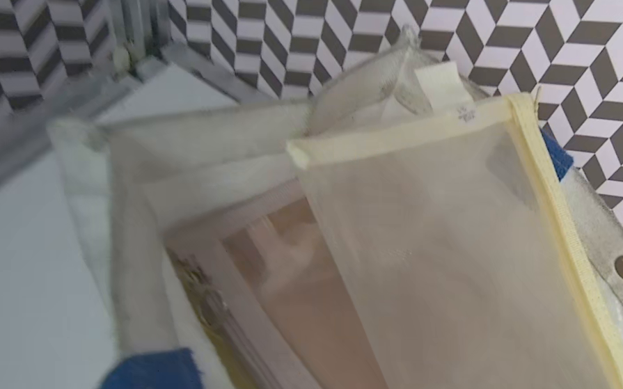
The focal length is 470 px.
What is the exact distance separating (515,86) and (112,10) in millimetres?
342

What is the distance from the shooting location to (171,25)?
0.509 meters

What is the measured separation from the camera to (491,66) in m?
0.337

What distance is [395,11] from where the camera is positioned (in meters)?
0.353

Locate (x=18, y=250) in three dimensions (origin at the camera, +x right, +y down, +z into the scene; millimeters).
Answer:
(-190, 34, 410)

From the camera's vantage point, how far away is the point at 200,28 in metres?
0.491

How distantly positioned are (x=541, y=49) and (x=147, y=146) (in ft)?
0.853

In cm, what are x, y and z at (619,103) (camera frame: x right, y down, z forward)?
(22.6, -6.3, 29.7)

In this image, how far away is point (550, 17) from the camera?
28.8 cm

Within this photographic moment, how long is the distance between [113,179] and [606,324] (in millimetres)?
198

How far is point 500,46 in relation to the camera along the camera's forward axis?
32.3 cm

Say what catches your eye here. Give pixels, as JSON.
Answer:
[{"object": "pouch", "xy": [450, 288]}, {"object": "bag", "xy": [124, 257]}]

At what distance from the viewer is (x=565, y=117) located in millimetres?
330

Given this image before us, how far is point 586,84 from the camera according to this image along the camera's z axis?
0.304 m

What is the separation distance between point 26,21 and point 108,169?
0.274m
